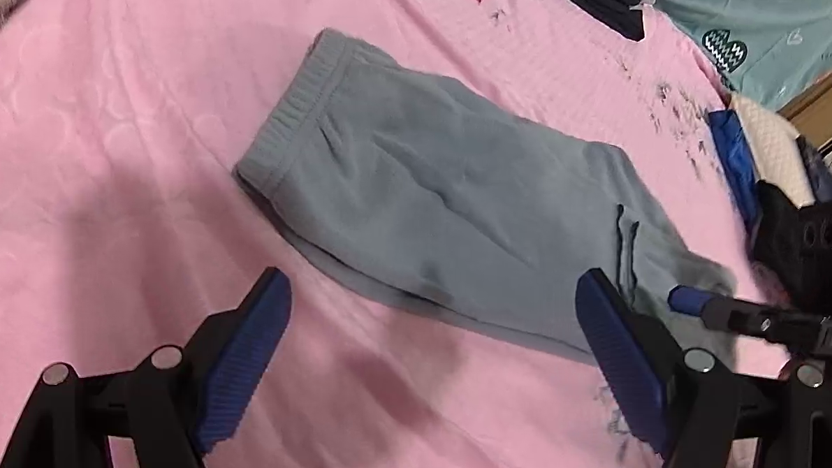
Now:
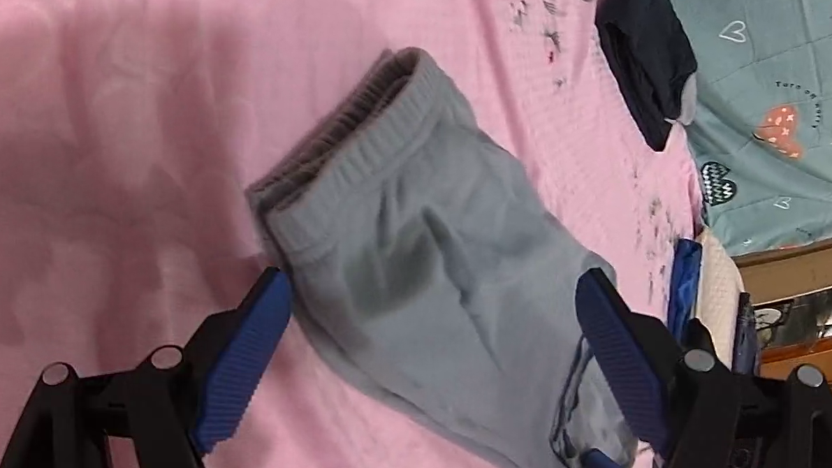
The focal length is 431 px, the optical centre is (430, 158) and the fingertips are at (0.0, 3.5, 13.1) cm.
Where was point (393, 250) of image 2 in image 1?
[358, 174]
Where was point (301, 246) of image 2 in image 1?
[264, 178]
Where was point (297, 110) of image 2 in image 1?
[252, 107]
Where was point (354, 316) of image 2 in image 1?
[340, 230]
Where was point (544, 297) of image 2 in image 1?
[549, 191]
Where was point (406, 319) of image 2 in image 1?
[389, 224]
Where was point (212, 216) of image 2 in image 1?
[208, 190]
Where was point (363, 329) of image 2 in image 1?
[353, 240]
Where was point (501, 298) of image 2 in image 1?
[493, 197]
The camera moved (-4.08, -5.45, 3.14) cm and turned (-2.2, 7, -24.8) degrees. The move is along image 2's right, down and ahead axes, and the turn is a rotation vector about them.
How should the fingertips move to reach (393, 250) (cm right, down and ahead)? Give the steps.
Match in image 1: (358, 174)
Lens distortion: small
With the camera's turn undone = (358, 174) rotated by (2.2, -7, 24.8) degrees = (308, 114)
Disparity in y = 114 - 250 = -136 px
Pixels from centre = 114 - 158 = -44 px
Depth = (focal length × move down - pixels from centre × move ahead) / disparity = (431 × (-5.45) - (-44) × 3.14) / (-136) = (-2348.95 - (-138.16)) / (-136) = -2210.79 / (-136) = 16.3 cm
Right of the camera = (x - centre x) × depth / focal length = (393 - 430) × 16.3 / 431 = -1.4 cm
Down from the camera = (y - centre y) × depth / focal length = (250 - 158) × 16.3 / 431 = 3.5 cm
Offset = (right, down, depth) - fingertips = (-1.4, 3.5, 16.3) - (0.0, 3.5, 13.1) = (-1.4, 0.0, 3.2) cm
Between the fingers? no
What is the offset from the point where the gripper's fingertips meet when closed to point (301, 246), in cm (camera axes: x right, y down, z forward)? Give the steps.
Match in image 1: (264, 178)
Lens distortion: small
With the camera's turn undone = (264, 178) rotated by (2.2, -7, 24.8) degrees = (213, 75)
Disparity in y = 75 - 246 = -171 px
Pixels from centre = 75 - 158 = -83 px
Depth = (focal length × move down - pixels from centre × move ahead) / disparity = (431 × (-5.45) - (-83) × 3.14) / (-171) = (-2348.95 - (-260.62)) / (-171) = -2088.33 / (-171) = 12.2 cm
Right of the camera ≈ -3.8 cm
Down from the camera ≈ 2.6 cm
Offset = (right, down, depth) - fingertips = (-3.8, 2.6, 12.2) - (0.0, 3.5, 13.1) = (-3.8, -0.9, -0.9) cm
Between the fingers? maybe
